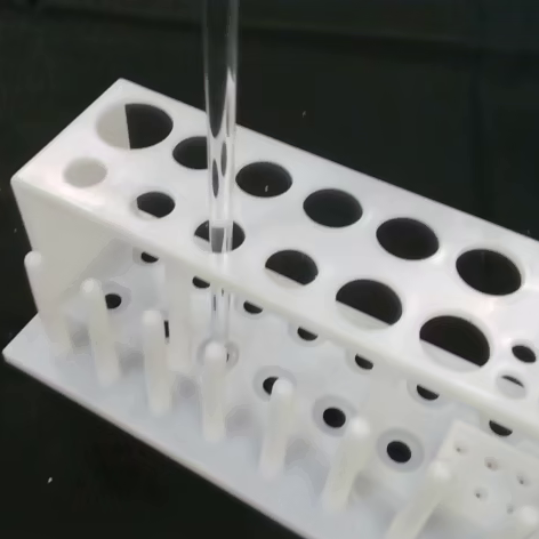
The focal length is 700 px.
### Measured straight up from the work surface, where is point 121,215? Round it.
approximately 9 centimeters

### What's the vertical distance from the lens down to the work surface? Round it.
approximately 27 centimeters

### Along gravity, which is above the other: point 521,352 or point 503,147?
point 521,352

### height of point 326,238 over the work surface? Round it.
approximately 9 centimeters

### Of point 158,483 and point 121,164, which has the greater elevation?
point 121,164

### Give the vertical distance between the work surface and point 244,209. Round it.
approximately 9 centimeters

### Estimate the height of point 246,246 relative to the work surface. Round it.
approximately 9 centimeters

